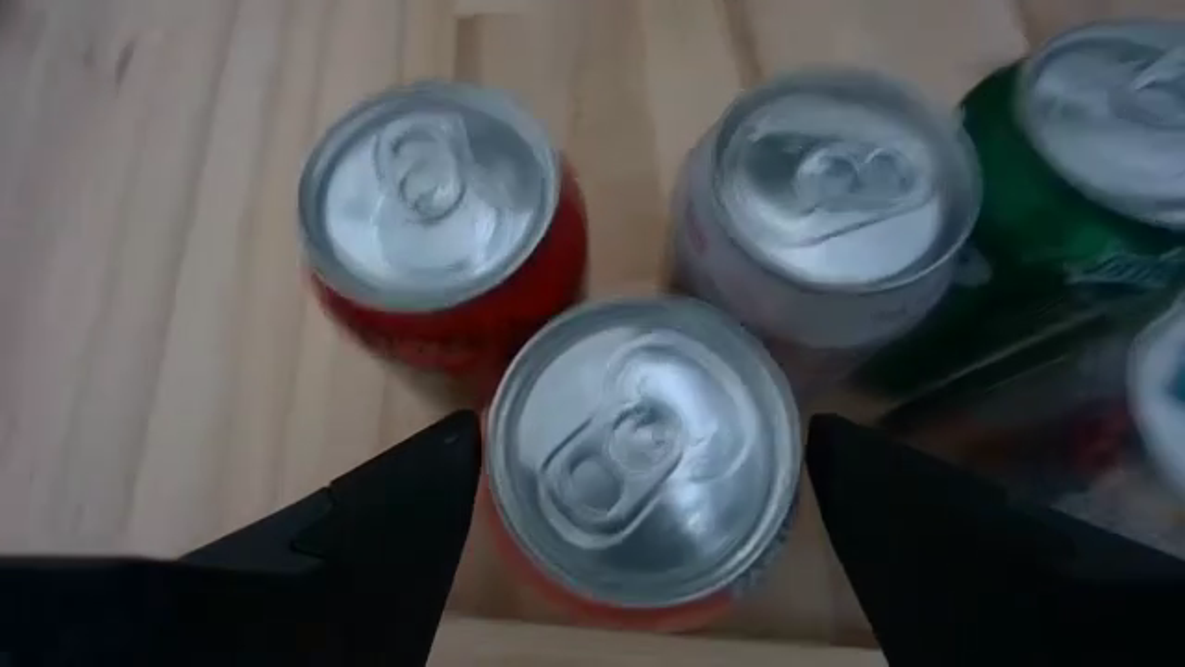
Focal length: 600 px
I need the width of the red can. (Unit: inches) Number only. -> 2.2
